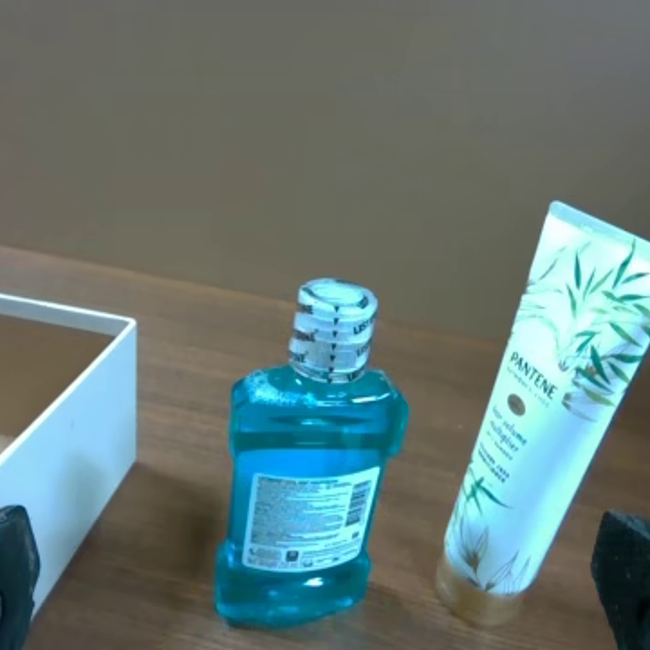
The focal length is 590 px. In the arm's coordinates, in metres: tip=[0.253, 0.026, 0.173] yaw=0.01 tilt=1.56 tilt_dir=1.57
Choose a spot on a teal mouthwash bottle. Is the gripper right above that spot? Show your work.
Teal mouthwash bottle: at (318, 407)
Spot straight below the gripper: below the image
Error right in the image: about 0.003 m
Error up in the image: about 0.125 m
Image right, in the arm's axes = (cos(yaw), sin(yaw)) = (cos(0.01), sin(0.01)) = (1.000, 0.010)
Image up, in the arm's axes = (-sin(yaw), cos(yaw)) = (-0.010, 1.000)
Move = error right * image right + error up * image up = 0.003 * (1.000, 0.010) + 0.125 * (-0.010, 1.000) = (0.002, 0.125) m
Target = tip + move = (0.253, 0.026) + (0.002, 0.125) = (0.255, 0.151) m
Distance to move = sqrt(0.002^2 + 0.125^2) = 0.125 m
Lined up (within 0.02 m)? 0.125 >= 0.02, so no
